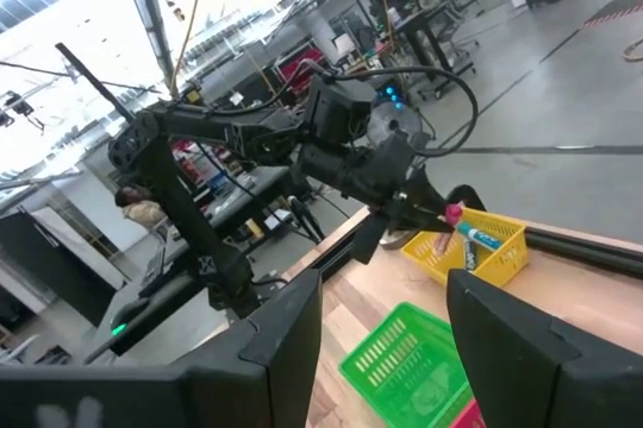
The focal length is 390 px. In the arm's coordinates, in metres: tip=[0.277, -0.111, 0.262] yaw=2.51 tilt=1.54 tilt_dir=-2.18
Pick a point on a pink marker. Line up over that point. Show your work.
Pink marker: pixel (454, 213)
Spot straight below the gripper: below the image
Gap right in the image ~ 0.043 m
Gap up in the image ~ 0.348 m
Image right, in the arm's axes = (cos(yaw), sin(yaw)) = (cos(2.51), sin(2.51)) = (-0.807, 0.590)
Image up, in the arm's axes = (-sin(yaw), cos(yaw)) = (-0.590, -0.807)
Move = gap right * image right + gap up * image up = 0.043 * (-0.807, 0.590) + 0.348 * (-0.590, -0.807) = (-0.240, -0.255) m
Target = tip + move = (0.277, -0.111) + (-0.240, -0.255) = (0.037, -0.366) m
Length of the move = sqrt((-0.240)**2 + (-0.255)**2) = 0.350 m
Lined up to begin with (within 0.02 m)? 0.350 >= 0.02, so no
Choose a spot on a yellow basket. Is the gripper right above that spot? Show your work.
Yellow basket: pixel (501, 263)
Spot straight below the gripper: below the image
Gap right in the image ~ 0.065 m
Gap up in the image ~ 0.311 m
Image right, in the arm's axes = (cos(yaw), sin(yaw)) = (cos(2.51), sin(2.51)) = (-0.807, 0.590)
Image up, in the arm's axes = (-sin(yaw), cos(yaw)) = (-0.590, -0.807)
Move = gap right * image right + gap up * image up = 0.065 * (-0.807, 0.590) + 0.311 * (-0.590, -0.807) = (-0.236, -0.213) m
Target = tip + move = (0.277, -0.111) + (-0.236, -0.213) = (0.041, -0.324) m
Length of the move = sqrt((-0.236)**2 + (-0.213)**2) = 0.318 m
Lined up (within 0.02 m)? 0.318 >= 0.02, so no
